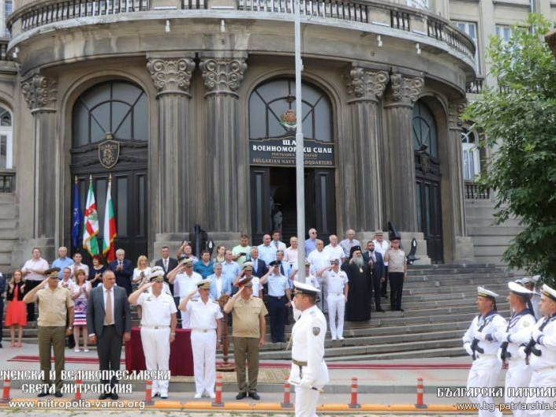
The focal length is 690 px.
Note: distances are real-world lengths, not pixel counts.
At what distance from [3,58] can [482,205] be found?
756 inches

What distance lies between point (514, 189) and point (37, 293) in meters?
8.52

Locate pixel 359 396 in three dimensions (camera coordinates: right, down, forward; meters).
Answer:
(1.37, 3.17, 11.70)

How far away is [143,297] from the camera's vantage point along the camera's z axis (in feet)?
37.3

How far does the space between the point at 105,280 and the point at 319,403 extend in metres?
4.05

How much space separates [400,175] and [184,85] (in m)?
7.35

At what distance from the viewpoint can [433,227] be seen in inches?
995

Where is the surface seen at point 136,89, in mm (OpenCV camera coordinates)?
(-4452, -3735, 21750)

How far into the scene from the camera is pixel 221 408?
34.9 ft

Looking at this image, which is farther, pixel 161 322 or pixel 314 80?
pixel 314 80

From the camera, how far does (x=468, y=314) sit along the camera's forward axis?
58.8ft

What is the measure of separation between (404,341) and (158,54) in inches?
423

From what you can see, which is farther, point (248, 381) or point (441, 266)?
point (441, 266)

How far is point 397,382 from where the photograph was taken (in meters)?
12.3

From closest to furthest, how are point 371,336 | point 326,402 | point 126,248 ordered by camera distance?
point 326,402 → point 371,336 → point 126,248

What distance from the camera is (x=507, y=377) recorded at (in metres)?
9.28

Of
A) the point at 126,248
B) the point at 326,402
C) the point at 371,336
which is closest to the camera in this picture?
the point at 326,402

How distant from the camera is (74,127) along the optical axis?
2245 cm

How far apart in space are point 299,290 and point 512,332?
291cm

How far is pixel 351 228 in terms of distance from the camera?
21484 mm

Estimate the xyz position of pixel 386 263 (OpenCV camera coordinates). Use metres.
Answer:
(2.71, 1.37, 17.25)

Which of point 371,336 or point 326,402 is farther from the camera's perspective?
point 371,336

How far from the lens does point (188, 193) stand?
20047mm
